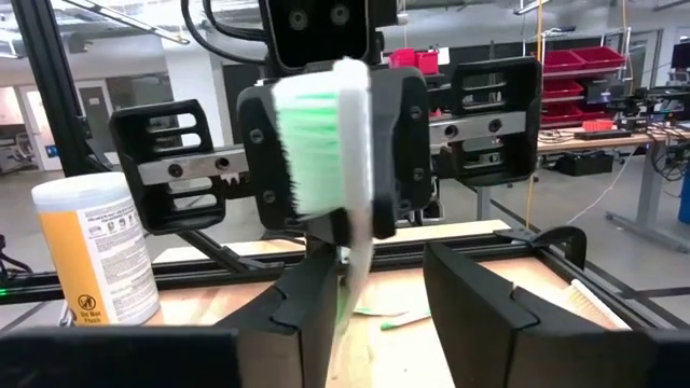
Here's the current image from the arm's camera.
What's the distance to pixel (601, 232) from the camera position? 2.53 meters
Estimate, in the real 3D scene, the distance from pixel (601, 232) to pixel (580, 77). 2.24 meters
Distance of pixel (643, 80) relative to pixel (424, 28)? 2.95 meters
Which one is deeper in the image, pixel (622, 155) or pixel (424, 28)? Pixel (424, 28)
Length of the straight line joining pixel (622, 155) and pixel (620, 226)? 1.74 meters
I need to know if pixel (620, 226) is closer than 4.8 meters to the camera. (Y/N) Y
